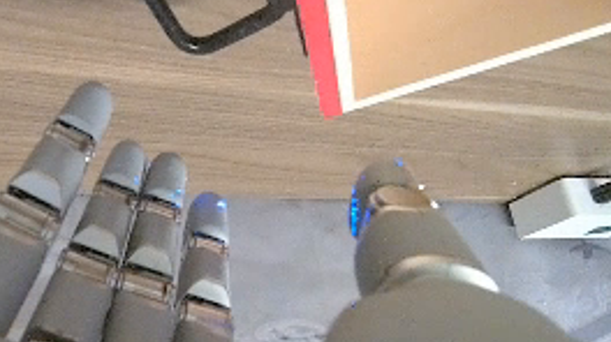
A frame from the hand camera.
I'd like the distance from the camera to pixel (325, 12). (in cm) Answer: 19.0 centimeters
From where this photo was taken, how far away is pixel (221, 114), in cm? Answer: 39.4 centimeters
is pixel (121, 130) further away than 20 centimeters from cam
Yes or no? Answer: yes
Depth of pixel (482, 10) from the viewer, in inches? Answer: 10.0 inches
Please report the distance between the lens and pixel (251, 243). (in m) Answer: 0.512 meters
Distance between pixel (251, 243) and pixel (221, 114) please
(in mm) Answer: 159 millimeters
